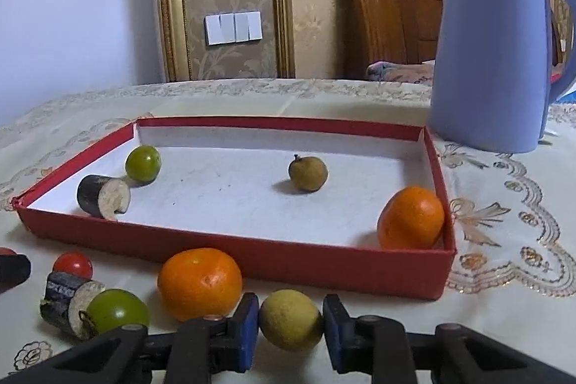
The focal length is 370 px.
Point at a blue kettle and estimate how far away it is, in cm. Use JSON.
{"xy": [493, 94], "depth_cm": 35.2}
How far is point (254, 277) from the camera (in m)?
0.212
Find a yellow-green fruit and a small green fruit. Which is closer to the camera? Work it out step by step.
Yellow-green fruit: pixel (290, 321), depth ≈ 13.2 cm
Small green fruit: pixel (144, 161), depth ≈ 31.8 cm
Depths: 13.2 < 31.8
Closer: yellow-green fruit
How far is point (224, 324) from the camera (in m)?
0.102
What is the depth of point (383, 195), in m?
0.290
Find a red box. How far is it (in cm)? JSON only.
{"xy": [221, 191], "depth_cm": 31.0}
